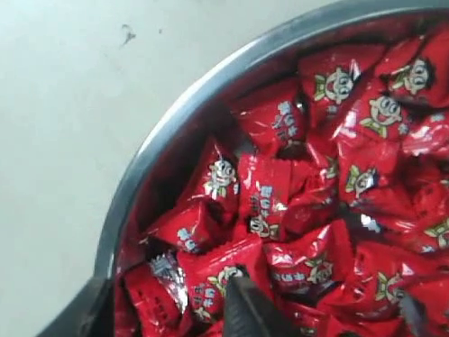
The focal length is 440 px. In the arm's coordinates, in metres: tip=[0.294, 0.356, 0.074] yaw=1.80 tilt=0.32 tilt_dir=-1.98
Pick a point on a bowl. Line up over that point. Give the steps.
Bowl: pixel (386, 17)
Spot straight below the gripper: (209, 243)
Error right in the picture: about 0.057 m
Error up in the picture: about 0.084 m
Picture right, in the arm's axes = (cos(yaw), sin(yaw)) = (cos(1.80), sin(1.80)) = (-0.227, 0.974)
Picture up, in the arm's axes = (-sin(yaw), cos(yaw)) = (-0.974, -0.227)
Move = error right * picture right + error up * picture up = 0.057 * (-0.227, 0.974) + 0.084 * (-0.974, -0.227) = (-0.095, 0.036) m
New position = tip + move = (0.294, 0.356) + (-0.095, 0.036) = (0.199, 0.392) m
Length of the move = sqrt((-0.095)^2 + 0.036^2) = 0.102 m
Lined up before moving (within 0.02 m)? 0.102 >= 0.02, so no
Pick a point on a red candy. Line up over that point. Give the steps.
Red candy: pixel (270, 114)
Spot straight below the gripper: (209, 243)
Error right in the picture: about 0.021 m
Error up in the picture: about 0.052 m
Picture right, in the arm's axes = (cos(yaw), sin(yaw)) = (cos(1.80), sin(1.80)) = (-0.227, 0.974)
Picture up, in the arm's axes = (-sin(yaw), cos(yaw)) = (-0.974, -0.227)
Move = error right * picture right + error up * picture up = 0.021 * (-0.227, 0.974) + 0.052 * (-0.974, -0.227) = (-0.055, 0.009) m
New position = tip + move = (0.294, 0.356) + (-0.055, 0.009) = (0.239, 0.365) m
Length of the move = sqrt((-0.055)^2 + 0.009^2) = 0.056 m
Lined up before moving (within 0.02 m)? 0.056 >= 0.02, so no
